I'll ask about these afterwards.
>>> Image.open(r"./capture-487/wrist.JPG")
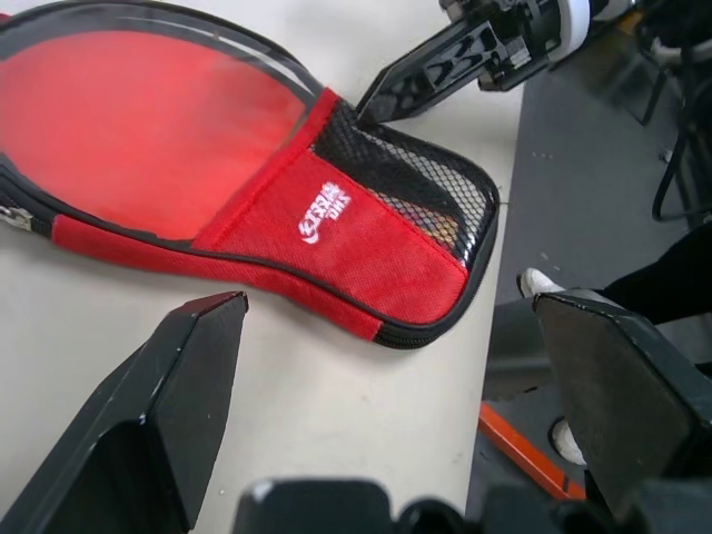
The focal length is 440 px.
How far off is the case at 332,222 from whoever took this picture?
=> About 20.5 cm
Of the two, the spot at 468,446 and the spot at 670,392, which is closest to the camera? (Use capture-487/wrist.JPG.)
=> The spot at 670,392
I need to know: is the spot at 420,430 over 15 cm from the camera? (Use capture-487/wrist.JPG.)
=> Yes
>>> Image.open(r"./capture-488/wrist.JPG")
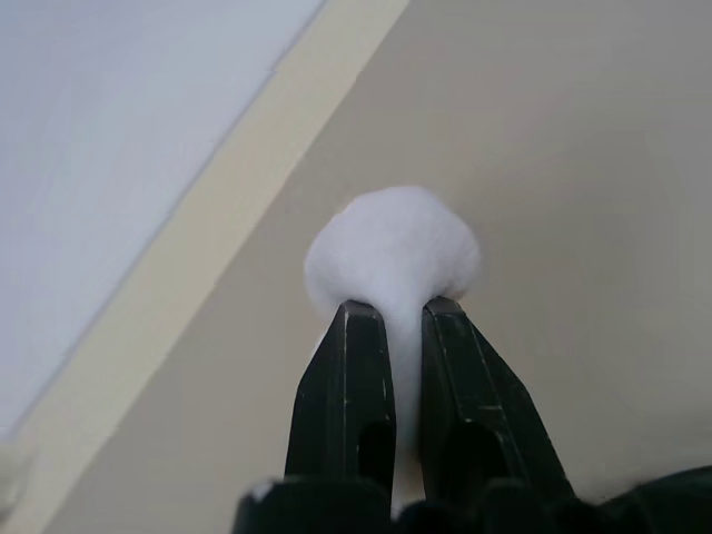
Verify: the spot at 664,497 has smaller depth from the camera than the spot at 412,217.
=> No
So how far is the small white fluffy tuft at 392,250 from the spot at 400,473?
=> About 4.1 cm
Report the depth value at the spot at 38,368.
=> About 51.6 cm
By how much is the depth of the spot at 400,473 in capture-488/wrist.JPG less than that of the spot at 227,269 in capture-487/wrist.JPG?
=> 10.9 cm
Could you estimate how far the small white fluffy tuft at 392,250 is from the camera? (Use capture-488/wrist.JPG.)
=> About 8.8 cm
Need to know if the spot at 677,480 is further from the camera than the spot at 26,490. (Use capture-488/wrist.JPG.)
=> No
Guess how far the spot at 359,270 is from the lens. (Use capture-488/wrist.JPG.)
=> About 8.6 cm
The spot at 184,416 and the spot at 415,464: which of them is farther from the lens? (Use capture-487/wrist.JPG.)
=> The spot at 415,464
